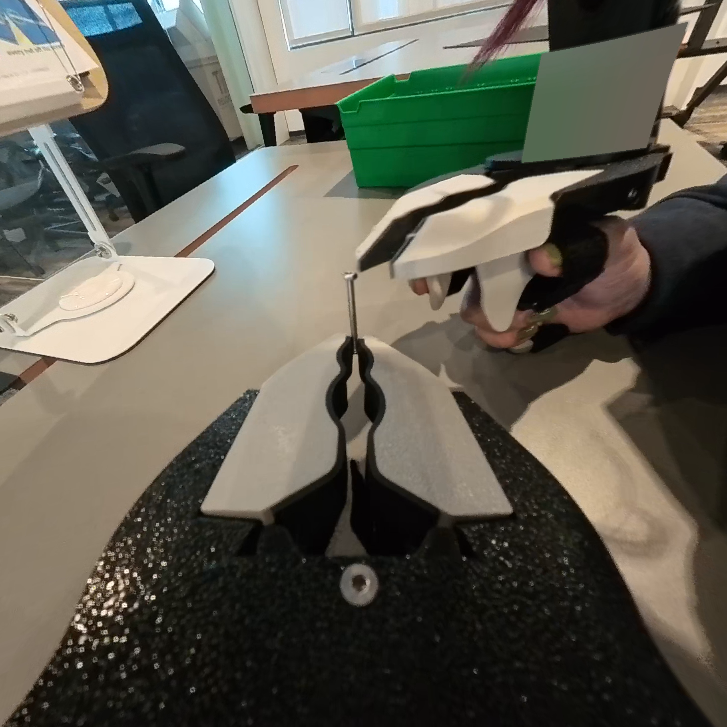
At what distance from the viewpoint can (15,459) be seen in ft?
0.687

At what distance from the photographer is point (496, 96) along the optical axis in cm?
33.3

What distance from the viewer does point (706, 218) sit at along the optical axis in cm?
19.0

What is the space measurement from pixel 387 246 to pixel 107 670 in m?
0.128

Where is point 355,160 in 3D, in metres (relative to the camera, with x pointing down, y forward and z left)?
(-0.282, 0.442, 0.011)

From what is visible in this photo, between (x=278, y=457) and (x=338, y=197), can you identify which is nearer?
(x=278, y=457)

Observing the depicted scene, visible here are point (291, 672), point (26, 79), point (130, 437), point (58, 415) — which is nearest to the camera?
point (291, 672)

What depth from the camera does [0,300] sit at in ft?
6.329

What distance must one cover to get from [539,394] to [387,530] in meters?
0.119

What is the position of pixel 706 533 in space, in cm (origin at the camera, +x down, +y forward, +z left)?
(7.1, 14.0, -14.4)

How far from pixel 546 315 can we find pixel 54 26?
0.489 metres

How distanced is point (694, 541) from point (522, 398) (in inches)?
3.49

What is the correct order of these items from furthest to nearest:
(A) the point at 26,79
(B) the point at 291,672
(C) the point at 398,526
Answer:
(A) the point at 26,79 > (C) the point at 398,526 > (B) the point at 291,672

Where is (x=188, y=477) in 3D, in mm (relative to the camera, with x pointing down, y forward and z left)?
(25, 70, 38)

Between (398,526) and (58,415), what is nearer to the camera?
(398,526)

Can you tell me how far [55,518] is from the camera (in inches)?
7.00

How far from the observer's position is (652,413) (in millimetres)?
179

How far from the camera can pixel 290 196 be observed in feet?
1.618

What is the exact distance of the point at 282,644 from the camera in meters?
0.044

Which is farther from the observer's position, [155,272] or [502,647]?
[155,272]

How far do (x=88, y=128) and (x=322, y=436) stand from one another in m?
1.217

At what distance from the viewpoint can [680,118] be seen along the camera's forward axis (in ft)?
7.428

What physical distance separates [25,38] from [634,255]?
492 millimetres
